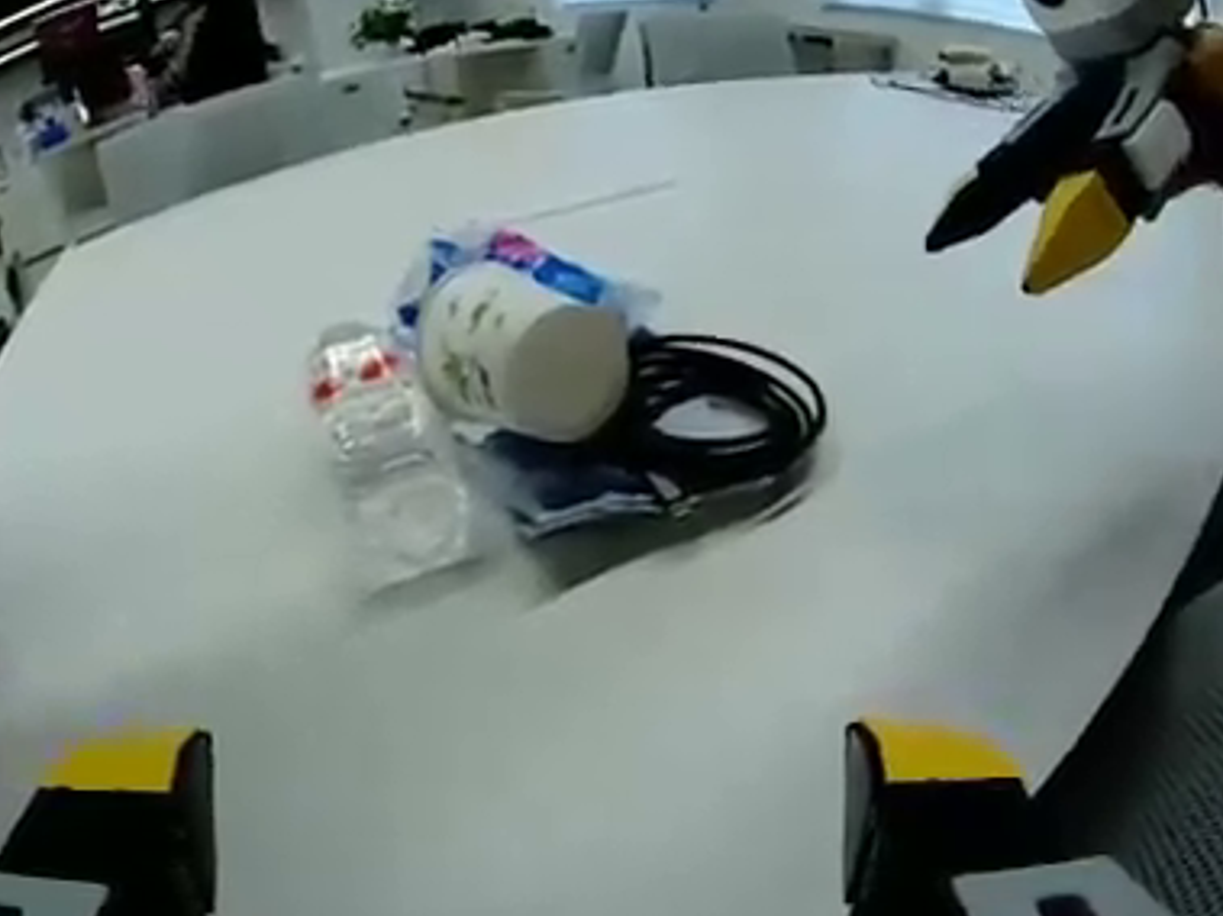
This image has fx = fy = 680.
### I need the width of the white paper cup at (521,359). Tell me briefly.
Something like 5.5 centimetres.

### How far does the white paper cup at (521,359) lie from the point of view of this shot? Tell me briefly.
Approximately 24.4 centimetres.

